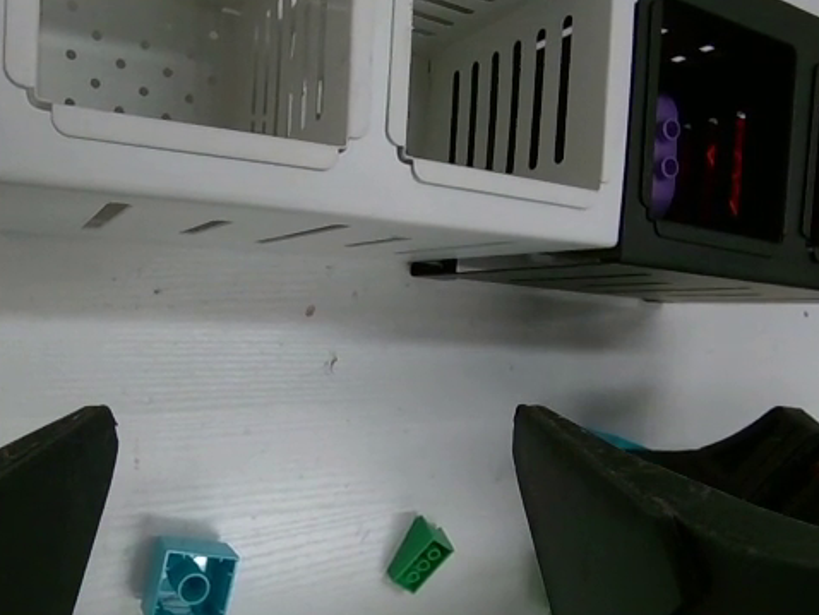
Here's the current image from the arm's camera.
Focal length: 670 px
[request] Which side of the image would the green two-stud lego located at column 424, row 550 move toward on its way to the white slatted container located at column 206, row 84, the left or the right?
[reply] Left.
[request] Within the camera frame, is the green two-stud lego located at column 424, row 550 situated up or down from the white slatted container located at column 206, row 84?
[reply] Down.
[request] So if the arm pushes the gripper 390 millimeters forward, do the fingertips end up past the white slatted container located at column 206, row 84 or not?
[reply] Yes.
[request] do the fingertips overshoot the green two-stud lego located at column 424, row 550 when the gripper goes 25 millimeters forward?
[reply] No.
